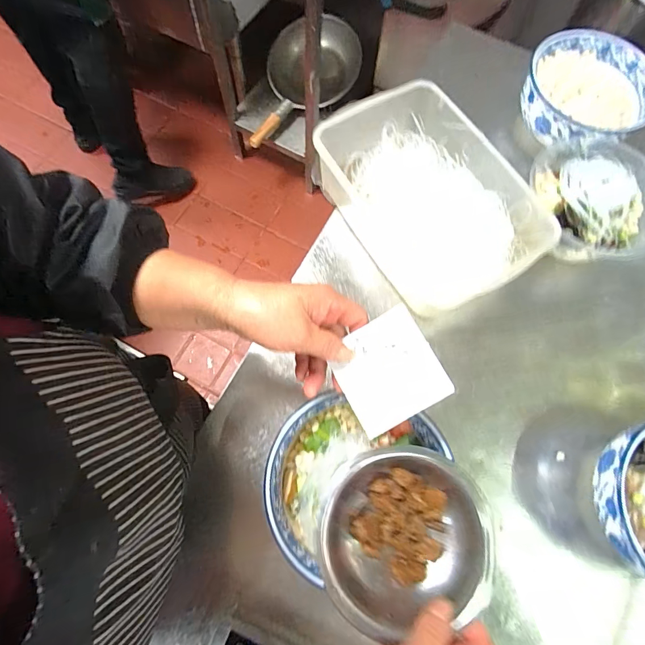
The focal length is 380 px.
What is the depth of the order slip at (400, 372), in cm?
30.4
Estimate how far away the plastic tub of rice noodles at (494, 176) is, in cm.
48.7
